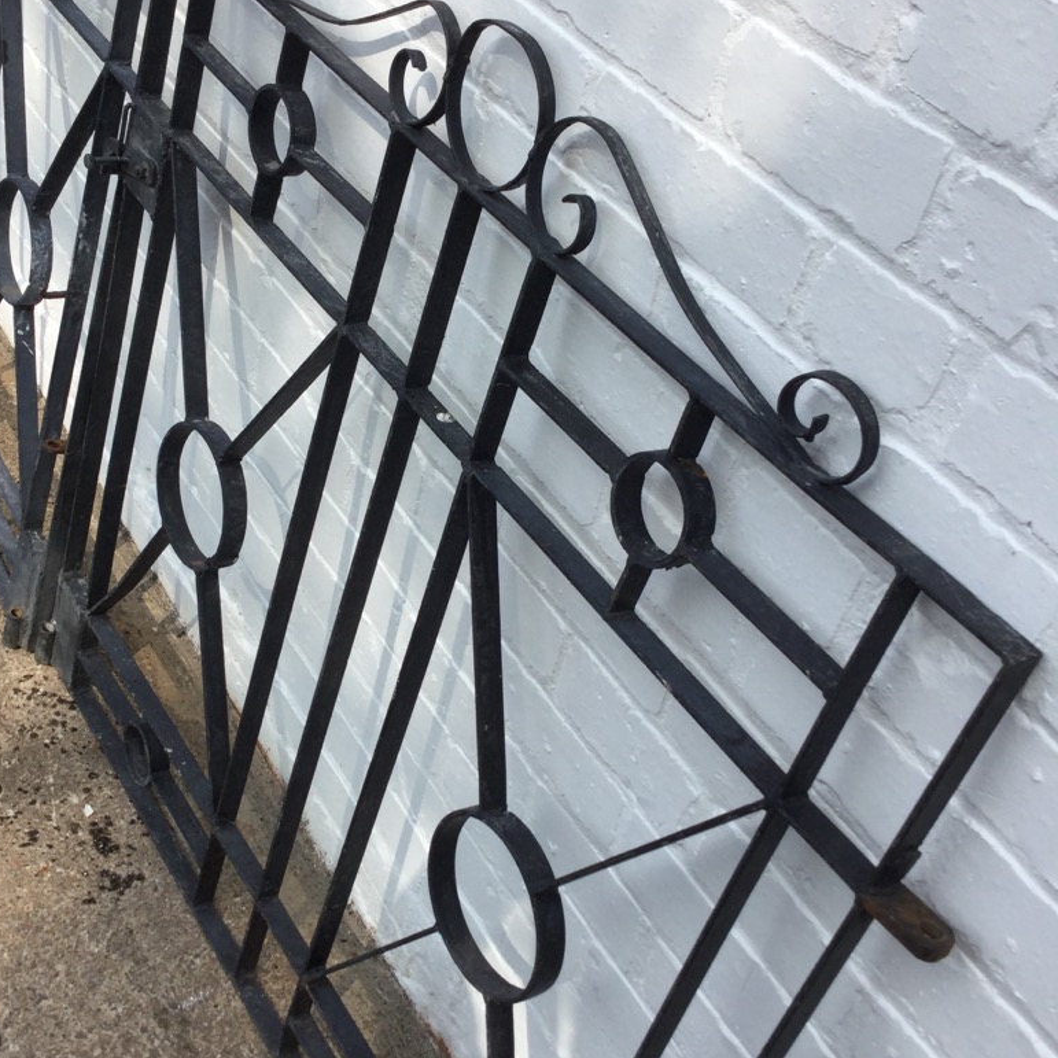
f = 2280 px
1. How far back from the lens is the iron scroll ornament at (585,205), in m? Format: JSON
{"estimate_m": 1.65}
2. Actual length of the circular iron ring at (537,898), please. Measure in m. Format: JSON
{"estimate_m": 0.16}
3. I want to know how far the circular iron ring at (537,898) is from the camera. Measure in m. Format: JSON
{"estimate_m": 1.73}
